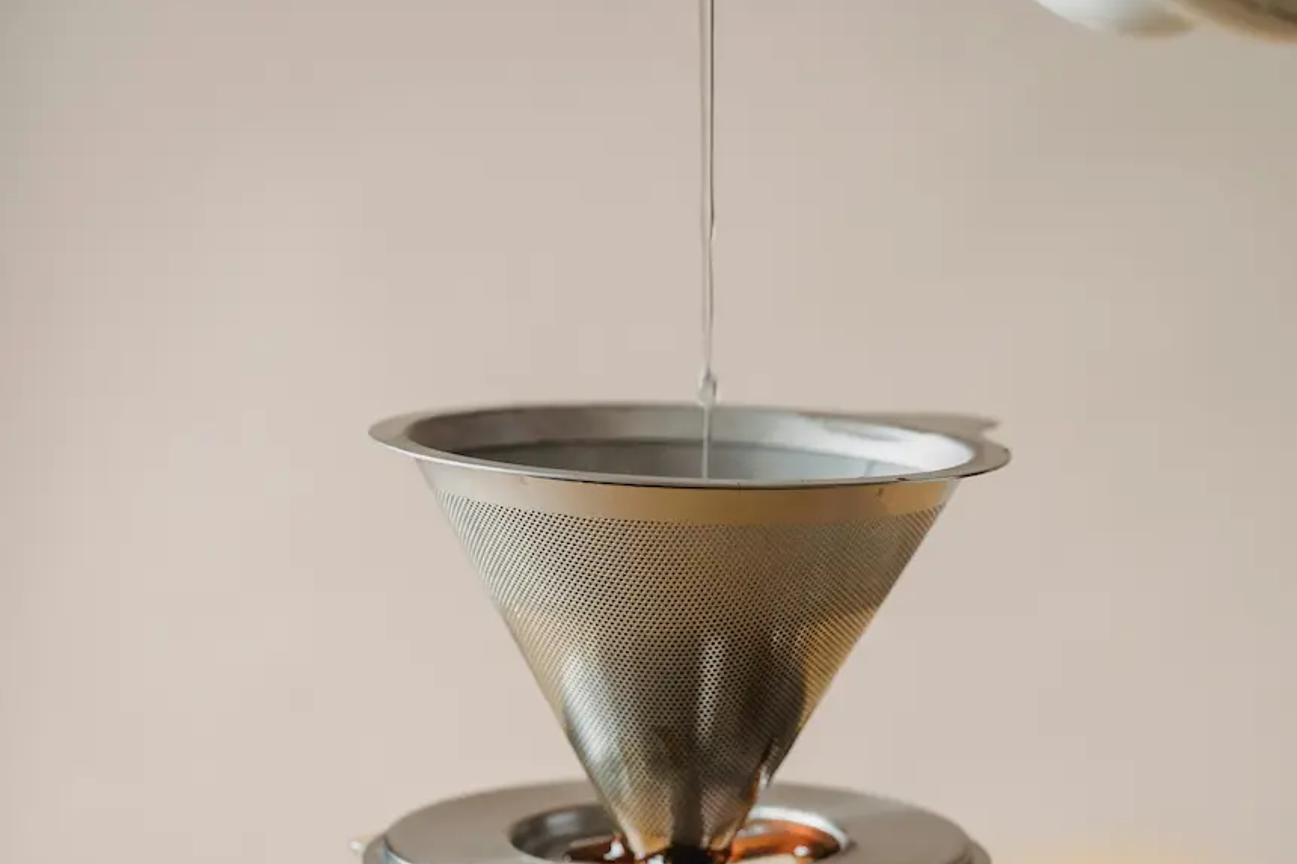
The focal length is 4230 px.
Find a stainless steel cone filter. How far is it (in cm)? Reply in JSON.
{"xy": [686, 581], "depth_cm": 71.5}
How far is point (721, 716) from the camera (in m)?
0.74
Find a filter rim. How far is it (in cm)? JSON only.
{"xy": [683, 427], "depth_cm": 78.4}
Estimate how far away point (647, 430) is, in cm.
78.7
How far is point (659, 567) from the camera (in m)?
0.71
